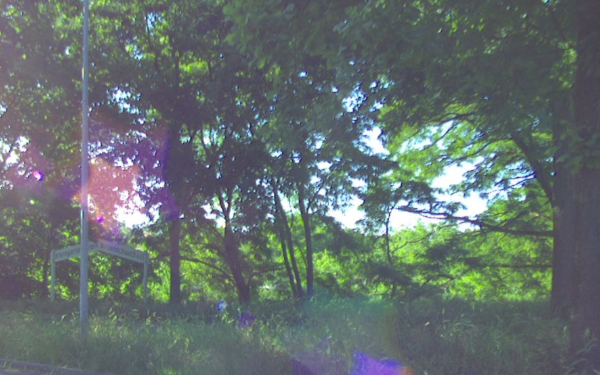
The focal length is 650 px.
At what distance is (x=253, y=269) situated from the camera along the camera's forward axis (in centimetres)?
2692

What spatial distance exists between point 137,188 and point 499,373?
13.9 meters

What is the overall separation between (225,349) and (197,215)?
14.6 metres

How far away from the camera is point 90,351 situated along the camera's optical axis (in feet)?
30.8

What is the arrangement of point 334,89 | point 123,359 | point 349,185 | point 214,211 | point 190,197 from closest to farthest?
point 334,89 → point 123,359 → point 190,197 → point 349,185 → point 214,211

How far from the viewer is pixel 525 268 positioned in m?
25.9

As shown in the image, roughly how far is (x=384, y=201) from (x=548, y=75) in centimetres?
1536

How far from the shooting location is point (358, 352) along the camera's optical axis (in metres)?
6.86

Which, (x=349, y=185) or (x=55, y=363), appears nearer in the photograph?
(x=55, y=363)

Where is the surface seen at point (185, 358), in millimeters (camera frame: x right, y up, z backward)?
(-1501, -2203, -8513)

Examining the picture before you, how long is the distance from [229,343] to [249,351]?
533mm

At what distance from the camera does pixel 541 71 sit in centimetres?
612

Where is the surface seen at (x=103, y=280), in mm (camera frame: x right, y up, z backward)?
(-8987, -4109, -29002)

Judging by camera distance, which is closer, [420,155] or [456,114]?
[456,114]

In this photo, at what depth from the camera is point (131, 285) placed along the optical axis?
99.7ft

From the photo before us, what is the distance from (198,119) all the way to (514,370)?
1072 centimetres

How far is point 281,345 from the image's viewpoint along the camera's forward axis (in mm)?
8113

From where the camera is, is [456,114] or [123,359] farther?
[456,114]

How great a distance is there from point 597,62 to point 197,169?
1002cm

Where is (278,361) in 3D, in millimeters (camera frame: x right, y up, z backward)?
(-248, -1949, -7557)

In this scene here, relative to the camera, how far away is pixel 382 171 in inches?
962

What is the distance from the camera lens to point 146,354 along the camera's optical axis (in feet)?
29.2

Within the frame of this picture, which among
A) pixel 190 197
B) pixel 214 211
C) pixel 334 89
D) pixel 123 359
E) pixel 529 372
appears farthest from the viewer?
pixel 214 211
